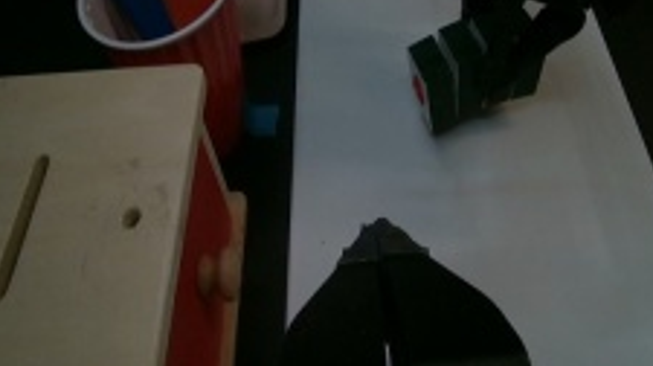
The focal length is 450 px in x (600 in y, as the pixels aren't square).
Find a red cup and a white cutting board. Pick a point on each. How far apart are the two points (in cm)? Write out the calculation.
Red cup: pixel (213, 42), depth ≈ 28.4 cm
White cutting board: pixel (552, 207), depth ≈ 31.2 cm
Offset across the image ≈ 24.2 cm
Depth offset = 31.2 − 28.4 = 2.8 cm
Distance = √(offset across the image² + depth offset²) = √(24.2² + 2.8²) = 24.4 cm
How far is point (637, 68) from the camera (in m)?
0.371
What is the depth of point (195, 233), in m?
0.241
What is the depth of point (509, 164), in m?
0.329
